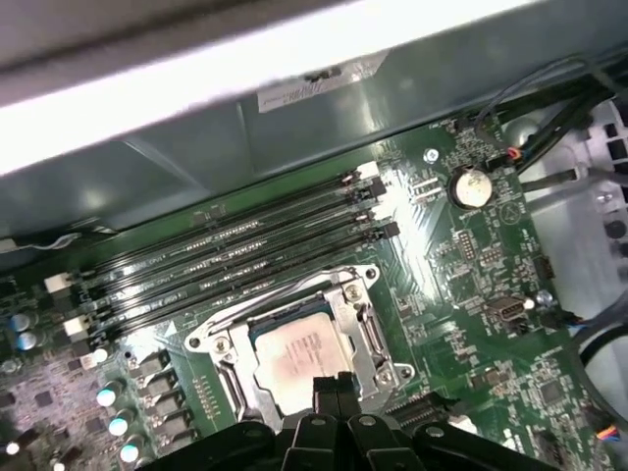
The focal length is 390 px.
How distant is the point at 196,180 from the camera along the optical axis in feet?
0.472

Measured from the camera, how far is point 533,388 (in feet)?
0.702

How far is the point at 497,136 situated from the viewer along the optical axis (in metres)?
0.210

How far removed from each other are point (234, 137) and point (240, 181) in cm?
6.8

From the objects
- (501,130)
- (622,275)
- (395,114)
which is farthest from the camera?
(622,275)

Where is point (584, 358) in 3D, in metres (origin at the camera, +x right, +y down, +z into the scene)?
(0.156, 0.068, 0.221)

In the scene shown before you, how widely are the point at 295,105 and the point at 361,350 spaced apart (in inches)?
5.28

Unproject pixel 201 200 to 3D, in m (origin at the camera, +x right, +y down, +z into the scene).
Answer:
(-0.054, -0.019, 0.190)

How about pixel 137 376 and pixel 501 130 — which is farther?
pixel 501 130

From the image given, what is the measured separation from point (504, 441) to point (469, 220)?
123mm

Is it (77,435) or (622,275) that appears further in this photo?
(622,275)

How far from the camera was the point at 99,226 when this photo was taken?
0.179 metres

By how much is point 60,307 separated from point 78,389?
1.78 inches

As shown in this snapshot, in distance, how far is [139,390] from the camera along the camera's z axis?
188 mm

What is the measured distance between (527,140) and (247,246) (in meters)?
0.170

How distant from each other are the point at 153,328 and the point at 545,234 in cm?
22.4

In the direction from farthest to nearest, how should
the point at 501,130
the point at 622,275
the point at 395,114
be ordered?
the point at 622,275, the point at 501,130, the point at 395,114

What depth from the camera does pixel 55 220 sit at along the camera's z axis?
14.1cm

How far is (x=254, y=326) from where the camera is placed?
0.622 feet

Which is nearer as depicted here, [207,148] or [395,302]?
[207,148]

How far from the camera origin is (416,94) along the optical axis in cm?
13.6

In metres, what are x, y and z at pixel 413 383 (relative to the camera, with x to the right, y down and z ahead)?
(0.054, 0.076, 0.205)

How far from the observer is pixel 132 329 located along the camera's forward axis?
0.187m
